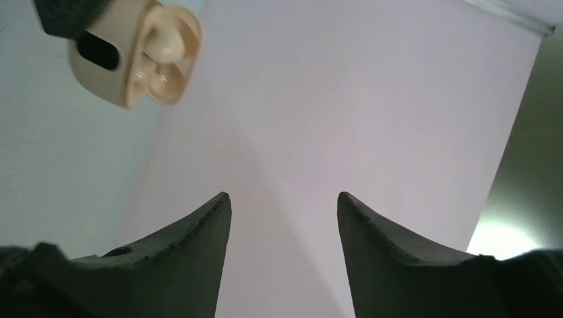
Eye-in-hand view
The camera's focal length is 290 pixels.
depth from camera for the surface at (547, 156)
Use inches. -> Depth: 45.9 inches.
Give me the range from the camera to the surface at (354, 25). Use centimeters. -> Roughly 77.1 centimeters.
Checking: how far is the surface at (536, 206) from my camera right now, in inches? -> Maybe 45.5 inches.
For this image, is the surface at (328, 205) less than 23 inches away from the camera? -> No
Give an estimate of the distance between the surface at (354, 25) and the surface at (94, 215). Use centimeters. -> Roughly 77.3 centimeters.
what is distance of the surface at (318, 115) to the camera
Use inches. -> Roughly 30.2 inches from the viewpoint.
